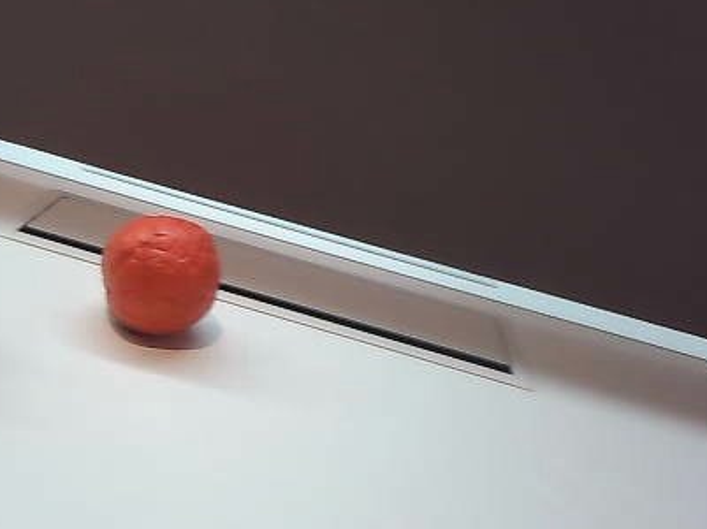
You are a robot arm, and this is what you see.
On a centred gripper, which side is a bumper pad against the orange fruit at (159, 259) least needed, left or right?
Options: right | left
right

If I flick the orange fruit at (159, 259) sideways toward whichever left-or-right border of the image is closest, does it go left or right?
Options: right | left
left

